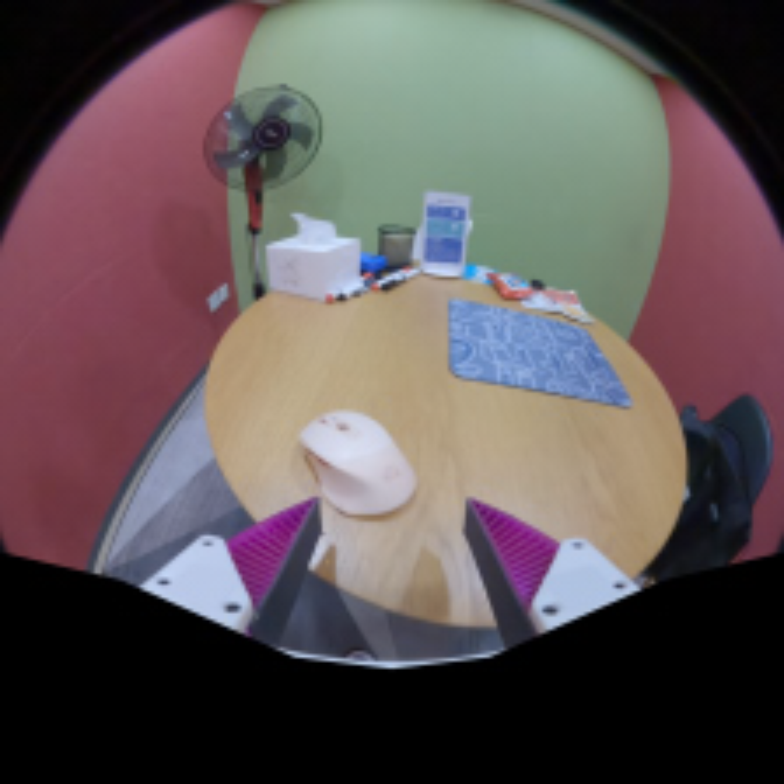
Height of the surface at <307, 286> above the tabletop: 1 inch
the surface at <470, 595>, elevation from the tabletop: 0 inches
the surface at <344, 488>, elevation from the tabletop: 1 inch
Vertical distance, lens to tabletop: 9 inches
